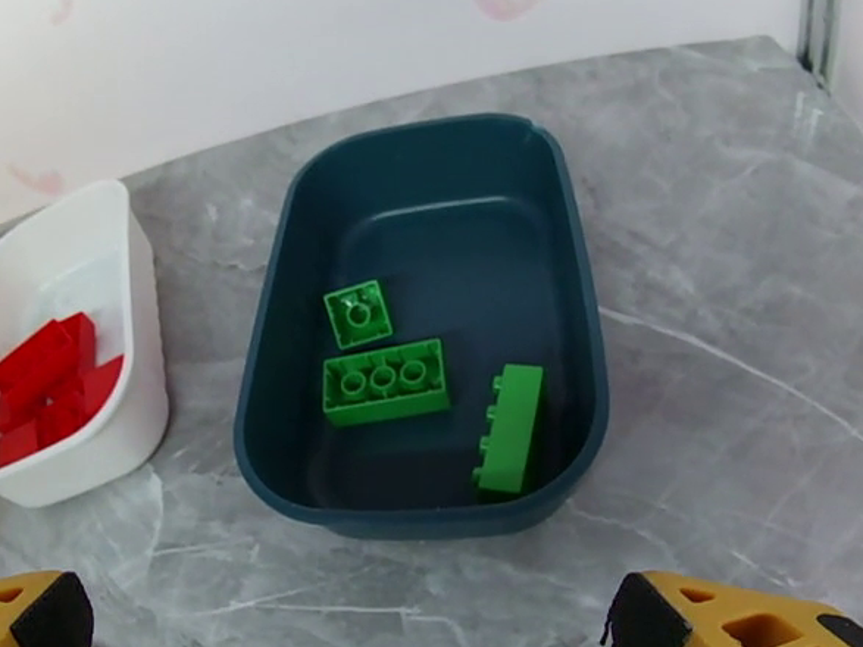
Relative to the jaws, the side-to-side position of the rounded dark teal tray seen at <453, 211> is 69 mm to the right.
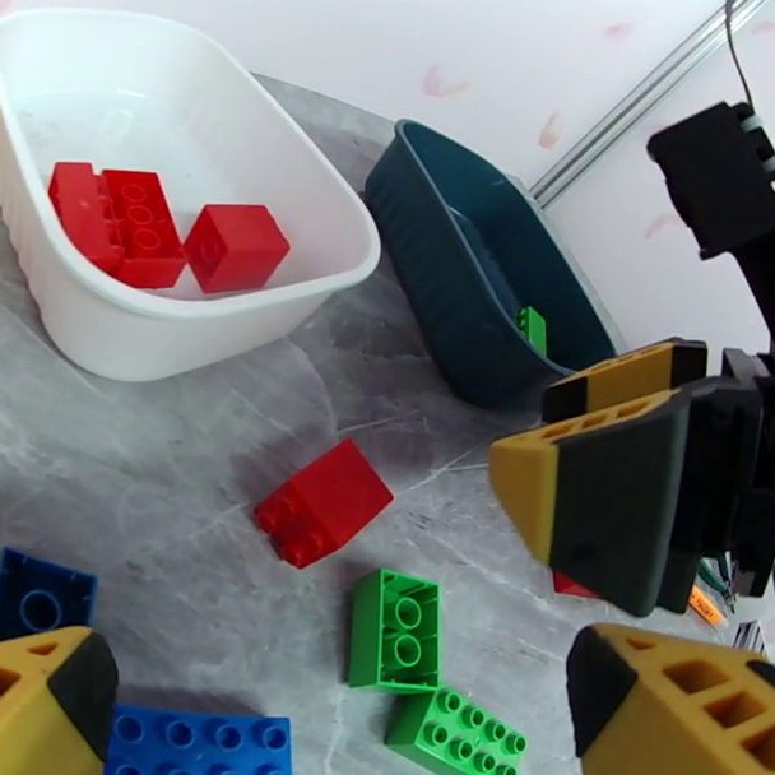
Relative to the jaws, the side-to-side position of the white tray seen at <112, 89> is 155 mm to the left.
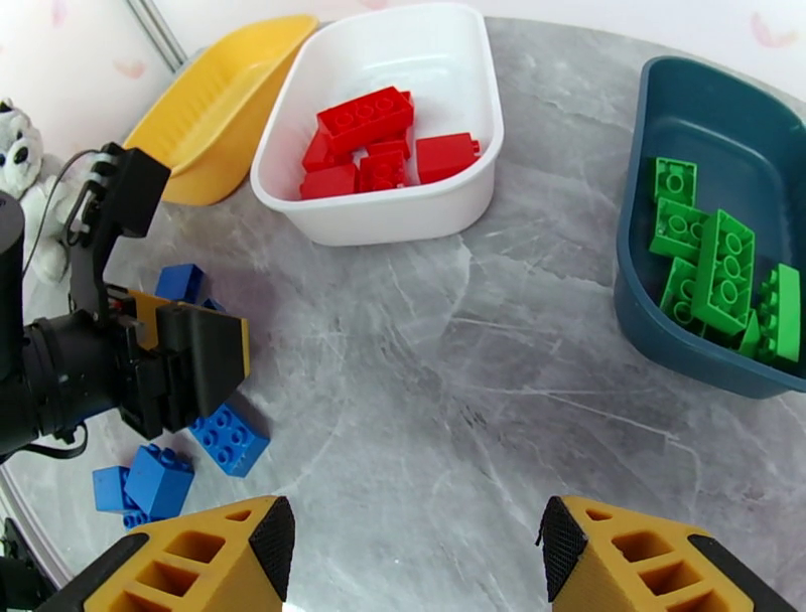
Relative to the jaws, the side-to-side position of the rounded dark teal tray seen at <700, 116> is 236 mm to the right.
